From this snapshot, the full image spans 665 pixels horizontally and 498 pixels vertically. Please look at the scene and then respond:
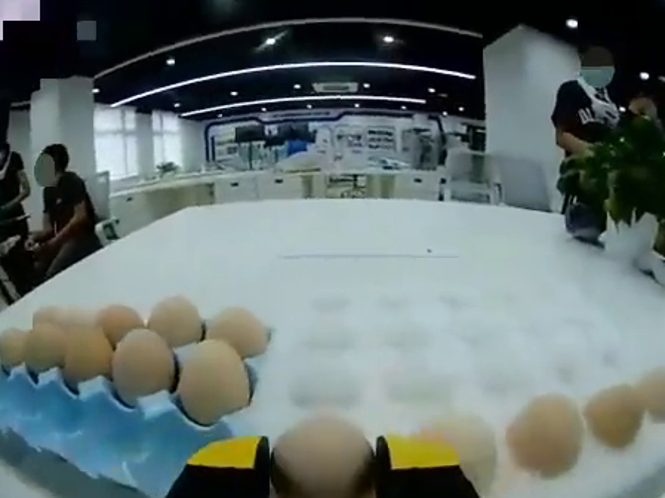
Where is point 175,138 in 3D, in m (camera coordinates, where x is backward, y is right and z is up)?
(-5.842, -3.306, 2.484)

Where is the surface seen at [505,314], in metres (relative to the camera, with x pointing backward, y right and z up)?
(-0.242, 0.154, -0.053)

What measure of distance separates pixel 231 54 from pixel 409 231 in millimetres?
4846

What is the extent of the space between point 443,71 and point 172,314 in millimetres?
5774

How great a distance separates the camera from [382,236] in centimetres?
57.0

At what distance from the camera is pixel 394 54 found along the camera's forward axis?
4.338 meters

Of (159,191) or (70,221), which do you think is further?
(159,191)

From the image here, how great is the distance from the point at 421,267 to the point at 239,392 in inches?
12.60

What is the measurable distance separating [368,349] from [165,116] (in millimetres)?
7331

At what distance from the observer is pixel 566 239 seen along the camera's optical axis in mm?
614

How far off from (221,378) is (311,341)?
0.234 feet

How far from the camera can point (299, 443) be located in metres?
0.094

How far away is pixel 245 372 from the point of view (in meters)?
0.155

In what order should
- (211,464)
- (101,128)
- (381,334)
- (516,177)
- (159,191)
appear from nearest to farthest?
1. (211,464)
2. (381,334)
3. (516,177)
4. (159,191)
5. (101,128)

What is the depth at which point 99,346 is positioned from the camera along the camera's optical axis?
0.152m

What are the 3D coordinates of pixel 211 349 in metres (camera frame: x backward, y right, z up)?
(-0.156, -0.067, -0.054)

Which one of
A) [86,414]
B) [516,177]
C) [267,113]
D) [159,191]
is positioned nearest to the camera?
[86,414]

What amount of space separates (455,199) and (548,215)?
177.7 centimetres

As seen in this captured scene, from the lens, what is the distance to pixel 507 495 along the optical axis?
0.080 meters

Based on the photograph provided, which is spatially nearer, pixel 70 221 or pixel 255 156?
pixel 70 221

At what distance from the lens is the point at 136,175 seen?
5275 mm

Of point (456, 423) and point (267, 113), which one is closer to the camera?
point (456, 423)

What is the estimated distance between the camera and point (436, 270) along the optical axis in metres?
0.401
